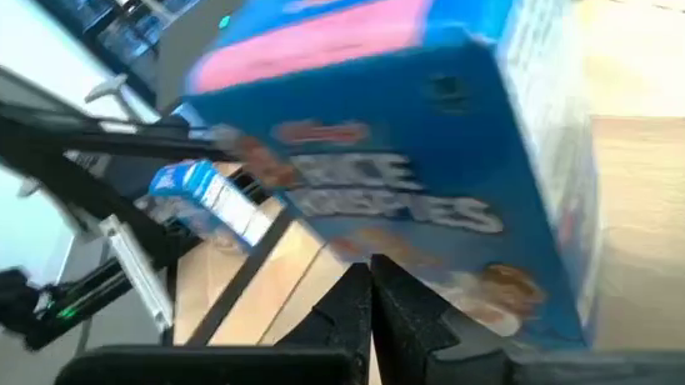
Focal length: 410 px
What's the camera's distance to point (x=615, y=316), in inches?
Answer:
5.1 inches, roughly.
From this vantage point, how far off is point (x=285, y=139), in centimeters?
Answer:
Looks like 9.3 centimeters.
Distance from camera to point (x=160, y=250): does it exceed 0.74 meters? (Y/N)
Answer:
N
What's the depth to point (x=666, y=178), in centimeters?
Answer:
Depth: 14.9 centimeters.
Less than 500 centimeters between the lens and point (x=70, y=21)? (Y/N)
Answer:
Y
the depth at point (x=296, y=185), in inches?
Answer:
4.2 inches.
